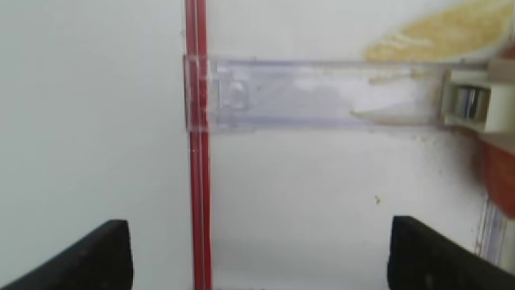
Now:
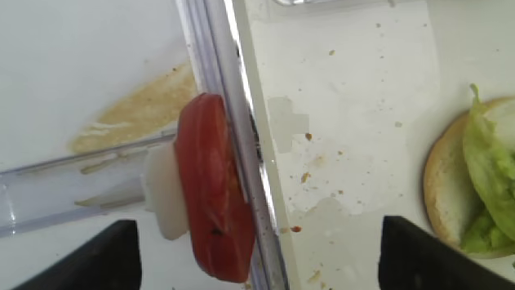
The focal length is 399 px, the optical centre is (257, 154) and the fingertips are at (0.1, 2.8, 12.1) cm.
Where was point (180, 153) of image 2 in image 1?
out of view
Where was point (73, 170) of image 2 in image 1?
[361, 77]
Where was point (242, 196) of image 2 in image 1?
out of view
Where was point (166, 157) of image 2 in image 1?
out of view
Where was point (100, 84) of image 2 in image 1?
out of view
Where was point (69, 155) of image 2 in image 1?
[362, 61]
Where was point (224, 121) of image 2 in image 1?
out of view
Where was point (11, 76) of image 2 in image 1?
out of view
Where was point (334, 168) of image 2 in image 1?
out of view
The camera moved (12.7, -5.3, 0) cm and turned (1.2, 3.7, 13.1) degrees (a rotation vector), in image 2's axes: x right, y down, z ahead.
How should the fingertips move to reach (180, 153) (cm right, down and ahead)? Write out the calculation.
Same point in image 1: out of view, so can't triangulate
Depth ≈ 16.5 cm
Right of the camera = (x - centre x) * depth / focal length = (180 - 257) * 16.5 / 399 = -3.2 cm
Down from the camera = (y - centre y) * depth / focal length = (153 - 154) * 16.5 / 399 = 0.0 cm
Offset = (right, down, depth) - fingertips = (-3.2, 0.0, 16.5) - (0.1, 2.8, 12.1) = (-3.3, -2.8, 4.4) cm
Between the fingers? no
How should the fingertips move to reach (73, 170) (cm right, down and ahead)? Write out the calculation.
Same point in image 1: (361, 77)
Lens distortion: small
With the camera's turn undone = (361, 77) rotated by (-1.2, -3.7, -13.1) degrees = (315, 68)
Parallax in x = 315 - 73 = 242 px
Pixels from centre = 315 - 257 = 58 px
Depth = (focal length * move right - pixels from centre * move ahead) / parallax = (399 * 12.7 - 58 * 0) / 242 = (5067.3 - 0) / 242 = 5067.3 / 242 = 20.9 cm
Right of the camera = (x - centre x) * depth / focal length = (73 - 257) * 20.9 / 399 = -9.6 cm
Down from the camera = (y - centre y) * depth / focal length = (170 - 154) * 20.9 / 399 = 0.8 cm
Offset = (right, down, depth) - fingertips = (-9.6, 0.8, 20.9) - (0.1, 2.8, 12.1) = (-9.7, -2.0, 8.8) cm
Between the fingers? no
